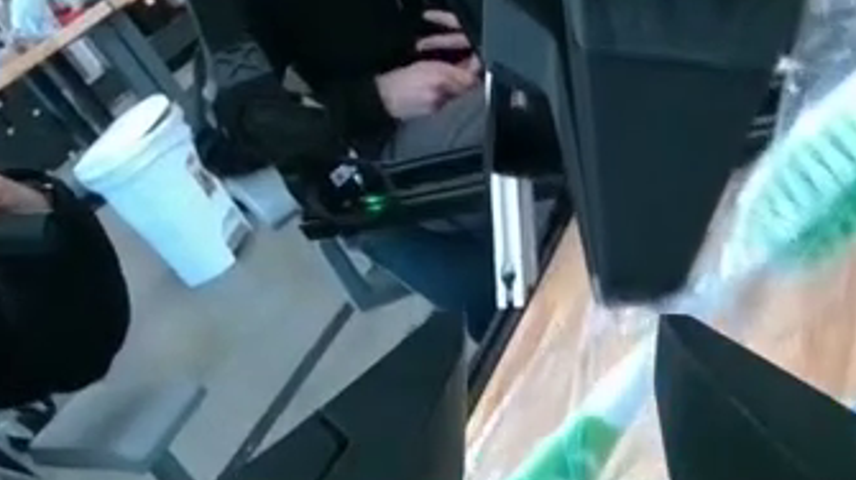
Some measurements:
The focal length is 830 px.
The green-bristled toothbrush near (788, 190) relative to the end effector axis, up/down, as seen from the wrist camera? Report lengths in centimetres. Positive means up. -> +1.7
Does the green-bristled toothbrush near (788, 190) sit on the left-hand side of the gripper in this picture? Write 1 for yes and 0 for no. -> 0
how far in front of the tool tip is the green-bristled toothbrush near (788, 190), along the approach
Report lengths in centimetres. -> 1.4
